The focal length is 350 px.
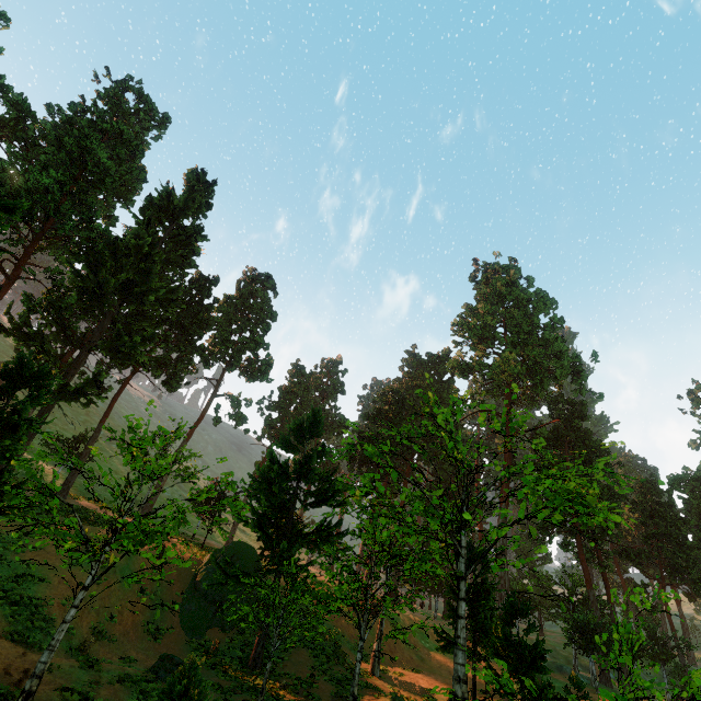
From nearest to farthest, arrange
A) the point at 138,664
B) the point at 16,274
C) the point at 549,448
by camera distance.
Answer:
the point at 138,664 < the point at 16,274 < the point at 549,448

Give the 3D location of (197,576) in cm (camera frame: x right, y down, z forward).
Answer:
(-974, 1442, 2234)

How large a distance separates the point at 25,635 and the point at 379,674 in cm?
2013

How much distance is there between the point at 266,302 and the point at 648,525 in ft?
192

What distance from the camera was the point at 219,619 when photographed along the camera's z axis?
20969 millimetres

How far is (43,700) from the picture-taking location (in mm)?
10102

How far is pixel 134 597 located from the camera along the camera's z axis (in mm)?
18797

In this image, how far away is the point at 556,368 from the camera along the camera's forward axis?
4225 centimetres

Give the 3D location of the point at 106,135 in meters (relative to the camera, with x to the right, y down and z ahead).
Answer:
(-21.58, -19.06, 31.03)

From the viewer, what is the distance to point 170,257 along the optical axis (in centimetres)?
3259

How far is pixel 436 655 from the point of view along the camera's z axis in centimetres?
3005

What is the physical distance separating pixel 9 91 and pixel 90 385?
966 inches

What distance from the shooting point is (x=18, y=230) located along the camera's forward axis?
26.2 meters

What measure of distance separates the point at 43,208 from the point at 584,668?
7821cm

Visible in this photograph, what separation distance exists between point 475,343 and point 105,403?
229 feet

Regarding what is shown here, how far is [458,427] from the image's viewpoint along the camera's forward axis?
5272 cm

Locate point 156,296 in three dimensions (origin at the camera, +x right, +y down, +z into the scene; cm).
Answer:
(-1736, -484, 3130)

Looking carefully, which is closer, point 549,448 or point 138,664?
point 138,664

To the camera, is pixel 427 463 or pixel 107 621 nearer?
pixel 107 621

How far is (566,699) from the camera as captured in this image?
1448cm

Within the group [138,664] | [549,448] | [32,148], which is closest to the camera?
[138,664]

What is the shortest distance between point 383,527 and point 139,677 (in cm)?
1025

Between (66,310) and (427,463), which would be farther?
(427,463)
